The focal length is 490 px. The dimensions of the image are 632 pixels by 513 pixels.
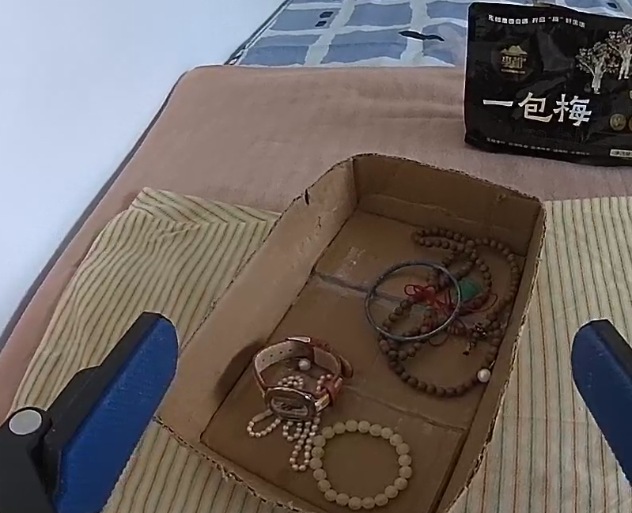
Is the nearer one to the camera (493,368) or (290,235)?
(493,368)

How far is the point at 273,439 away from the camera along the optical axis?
30.0 centimetres

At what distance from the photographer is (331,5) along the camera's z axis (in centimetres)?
89.2

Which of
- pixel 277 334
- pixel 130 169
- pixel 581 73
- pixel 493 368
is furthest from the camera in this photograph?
pixel 130 169

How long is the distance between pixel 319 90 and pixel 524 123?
0.898 ft

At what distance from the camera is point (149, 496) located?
0.288 meters

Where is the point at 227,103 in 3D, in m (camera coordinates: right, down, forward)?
(-0.117, -0.194, 0.603)

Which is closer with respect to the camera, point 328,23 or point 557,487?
point 557,487

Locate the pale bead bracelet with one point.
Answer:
(365, 464)

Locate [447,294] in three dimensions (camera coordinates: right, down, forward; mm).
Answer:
(96, 29, 351)

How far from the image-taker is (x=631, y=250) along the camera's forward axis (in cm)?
35.3

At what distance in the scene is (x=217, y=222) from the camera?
45.1 centimetres

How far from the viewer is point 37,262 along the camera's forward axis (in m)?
0.450

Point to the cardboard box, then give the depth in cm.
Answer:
(368,349), 33.7 cm

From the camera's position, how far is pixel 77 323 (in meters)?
0.386

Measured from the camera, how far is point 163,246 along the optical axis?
438mm

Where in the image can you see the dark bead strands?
[448, 310]

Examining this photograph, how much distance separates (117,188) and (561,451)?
1.619 ft

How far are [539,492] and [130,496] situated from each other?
260mm

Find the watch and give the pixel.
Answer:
(301,381)

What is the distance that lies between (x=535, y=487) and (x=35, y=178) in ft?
1.645
